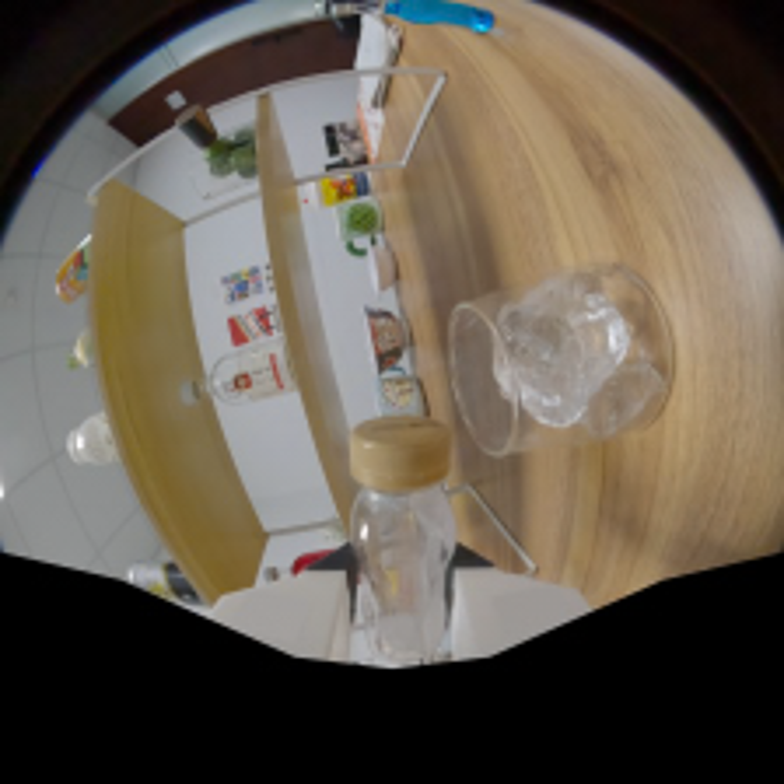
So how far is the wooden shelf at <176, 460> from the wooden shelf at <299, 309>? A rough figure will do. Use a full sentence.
A straight line from the wooden shelf at <176, 460> to the wooden shelf at <299, 309> would be 21 cm long.
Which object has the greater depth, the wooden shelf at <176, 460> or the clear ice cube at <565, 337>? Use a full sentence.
Between the wooden shelf at <176, 460> and the clear ice cube at <565, 337>, the more distant from the lens is the wooden shelf.
